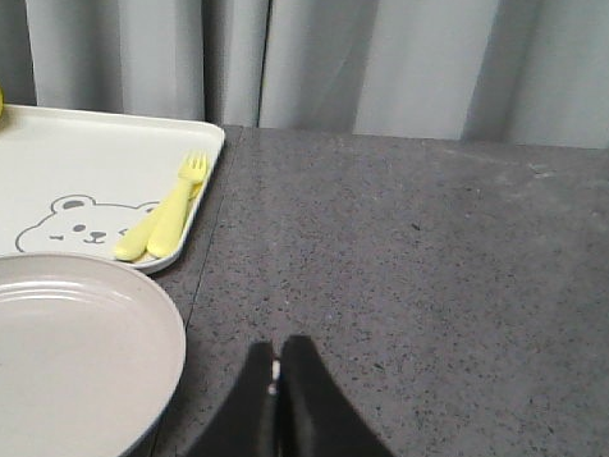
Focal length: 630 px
point (204, 206) depth estimate (millimetres): 544
direct distance point (504, 269)–point (101, 246) (millimetres): 312
range to point (101, 246) (millimetres): 477
